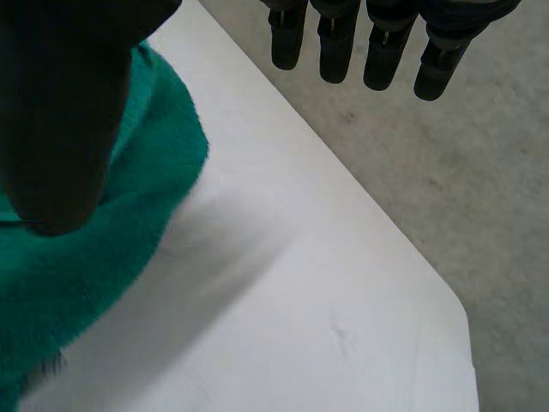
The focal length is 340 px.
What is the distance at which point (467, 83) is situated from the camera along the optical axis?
56.4 cm

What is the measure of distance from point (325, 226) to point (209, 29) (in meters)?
0.465

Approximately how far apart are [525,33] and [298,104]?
38.7cm

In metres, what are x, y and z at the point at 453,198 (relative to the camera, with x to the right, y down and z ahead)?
(0.339, -0.009, 0.628)

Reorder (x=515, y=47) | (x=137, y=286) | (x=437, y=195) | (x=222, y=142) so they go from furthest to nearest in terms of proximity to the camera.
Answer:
(x=437, y=195) > (x=515, y=47) > (x=222, y=142) > (x=137, y=286)

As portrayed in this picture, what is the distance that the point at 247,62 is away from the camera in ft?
2.280

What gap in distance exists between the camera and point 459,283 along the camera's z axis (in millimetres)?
668

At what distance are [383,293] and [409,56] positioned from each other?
0.411 meters

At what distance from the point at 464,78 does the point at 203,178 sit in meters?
0.482

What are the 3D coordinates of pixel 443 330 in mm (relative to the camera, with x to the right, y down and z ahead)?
(269, 200, 526)

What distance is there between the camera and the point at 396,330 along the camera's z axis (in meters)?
0.431

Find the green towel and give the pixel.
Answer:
(94,257)

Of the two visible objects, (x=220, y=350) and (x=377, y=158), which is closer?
(x=220, y=350)

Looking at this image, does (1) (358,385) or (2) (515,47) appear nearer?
(1) (358,385)

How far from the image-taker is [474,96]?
1.854ft

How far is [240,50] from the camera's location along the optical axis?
713 millimetres

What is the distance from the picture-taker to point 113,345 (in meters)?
0.208

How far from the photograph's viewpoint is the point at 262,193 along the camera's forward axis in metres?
0.419
